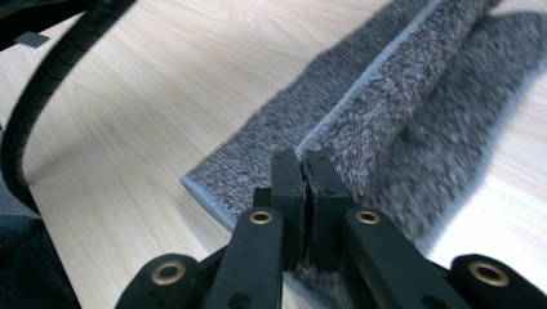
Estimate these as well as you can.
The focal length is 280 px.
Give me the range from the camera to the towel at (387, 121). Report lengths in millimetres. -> Roughly 161 millimetres.
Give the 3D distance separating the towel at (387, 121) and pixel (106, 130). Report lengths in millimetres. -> I'd say 216 millimetres.
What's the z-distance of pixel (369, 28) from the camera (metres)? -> Roughly 0.255 metres.
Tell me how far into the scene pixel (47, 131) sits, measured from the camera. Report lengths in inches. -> 9.5 inches or so.
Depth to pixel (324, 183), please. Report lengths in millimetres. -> Looks like 82 millimetres.
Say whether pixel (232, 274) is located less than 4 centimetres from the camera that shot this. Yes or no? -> no
